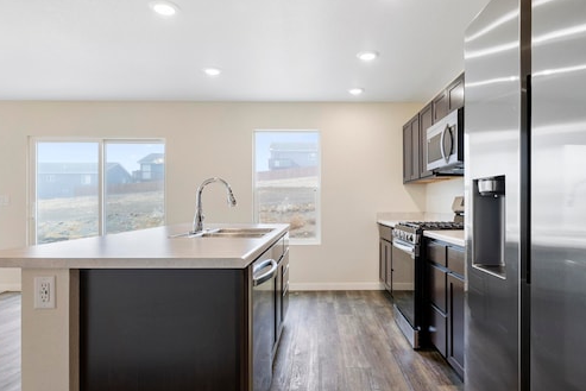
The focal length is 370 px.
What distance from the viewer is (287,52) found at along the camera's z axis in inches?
130

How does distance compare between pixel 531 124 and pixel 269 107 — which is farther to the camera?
pixel 269 107

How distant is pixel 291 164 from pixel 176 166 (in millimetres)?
1514

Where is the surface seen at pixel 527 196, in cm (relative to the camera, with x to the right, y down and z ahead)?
(66, 0, 98)

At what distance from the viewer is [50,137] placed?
16.9ft

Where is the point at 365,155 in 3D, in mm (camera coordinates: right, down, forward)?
(976, -534, 4807)

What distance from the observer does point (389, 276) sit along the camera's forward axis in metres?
3.90

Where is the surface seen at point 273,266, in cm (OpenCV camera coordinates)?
(-10, 39, 199)

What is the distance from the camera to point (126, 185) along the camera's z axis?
16.9 ft

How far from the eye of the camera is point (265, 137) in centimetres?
499

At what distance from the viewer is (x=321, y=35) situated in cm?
295

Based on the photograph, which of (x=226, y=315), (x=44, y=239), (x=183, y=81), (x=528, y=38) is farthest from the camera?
(x=44, y=239)

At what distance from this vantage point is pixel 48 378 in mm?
1368

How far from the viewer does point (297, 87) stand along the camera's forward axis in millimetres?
4232

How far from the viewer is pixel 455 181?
371cm

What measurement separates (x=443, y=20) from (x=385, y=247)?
243 cm

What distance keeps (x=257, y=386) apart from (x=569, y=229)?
4.46 ft

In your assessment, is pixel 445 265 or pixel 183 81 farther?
pixel 183 81

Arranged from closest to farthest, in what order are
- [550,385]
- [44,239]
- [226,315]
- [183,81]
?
[550,385]
[226,315]
[183,81]
[44,239]

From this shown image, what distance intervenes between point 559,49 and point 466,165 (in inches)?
25.0

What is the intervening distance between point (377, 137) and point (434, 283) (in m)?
2.68

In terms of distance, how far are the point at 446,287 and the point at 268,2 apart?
223 centimetres

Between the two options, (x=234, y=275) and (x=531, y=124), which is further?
(x=234, y=275)
